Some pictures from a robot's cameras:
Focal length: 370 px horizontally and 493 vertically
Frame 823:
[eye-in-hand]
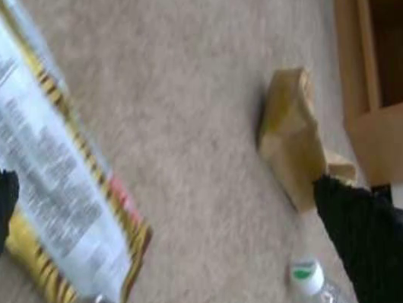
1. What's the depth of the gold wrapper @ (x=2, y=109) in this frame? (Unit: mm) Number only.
135
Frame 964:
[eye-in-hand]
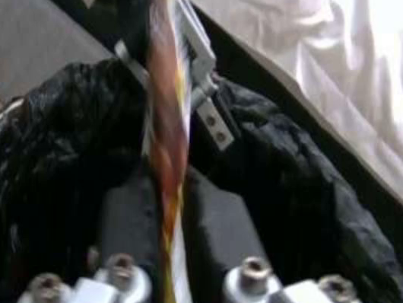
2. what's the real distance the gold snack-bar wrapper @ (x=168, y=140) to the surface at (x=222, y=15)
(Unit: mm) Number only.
478
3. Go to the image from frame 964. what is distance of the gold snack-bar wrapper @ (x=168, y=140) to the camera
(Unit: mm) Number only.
129
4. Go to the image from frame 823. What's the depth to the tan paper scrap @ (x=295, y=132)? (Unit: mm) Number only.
409
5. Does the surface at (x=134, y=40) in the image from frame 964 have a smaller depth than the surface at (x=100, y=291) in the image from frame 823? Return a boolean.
false
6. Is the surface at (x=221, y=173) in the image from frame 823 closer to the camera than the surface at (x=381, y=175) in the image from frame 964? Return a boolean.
true
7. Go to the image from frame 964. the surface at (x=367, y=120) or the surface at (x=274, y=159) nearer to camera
surface at (x=274, y=159)
